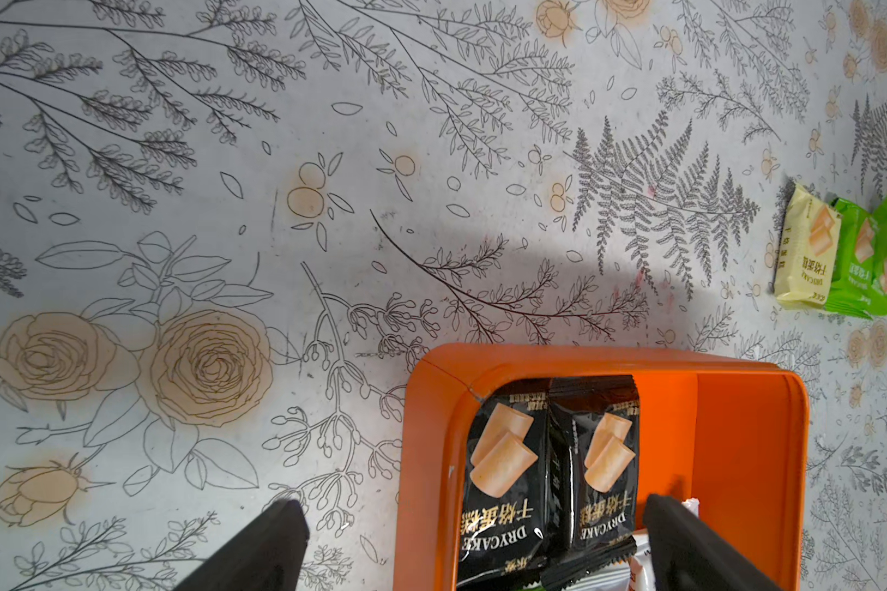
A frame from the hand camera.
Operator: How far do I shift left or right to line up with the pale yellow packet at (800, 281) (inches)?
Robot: right: 9.0 in
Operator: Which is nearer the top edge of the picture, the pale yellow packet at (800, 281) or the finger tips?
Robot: the pale yellow packet at (800, 281)
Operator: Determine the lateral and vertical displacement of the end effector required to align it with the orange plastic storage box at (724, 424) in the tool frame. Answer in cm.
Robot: right: 15.1 cm, then down: 6.7 cm
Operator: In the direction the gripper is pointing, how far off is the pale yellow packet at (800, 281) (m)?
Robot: 0.167 m
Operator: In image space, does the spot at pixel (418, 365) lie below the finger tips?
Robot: no
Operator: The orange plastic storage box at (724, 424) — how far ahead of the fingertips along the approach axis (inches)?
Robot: 3.9 in
